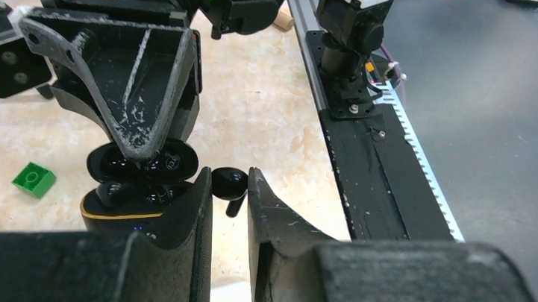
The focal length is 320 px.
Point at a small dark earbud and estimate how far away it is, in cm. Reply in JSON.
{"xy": [116, 192], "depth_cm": 14.0}
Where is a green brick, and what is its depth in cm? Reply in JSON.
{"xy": [34, 180], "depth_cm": 38.0}
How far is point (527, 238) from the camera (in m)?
0.38
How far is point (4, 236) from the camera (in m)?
0.03
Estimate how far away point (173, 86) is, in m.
0.16
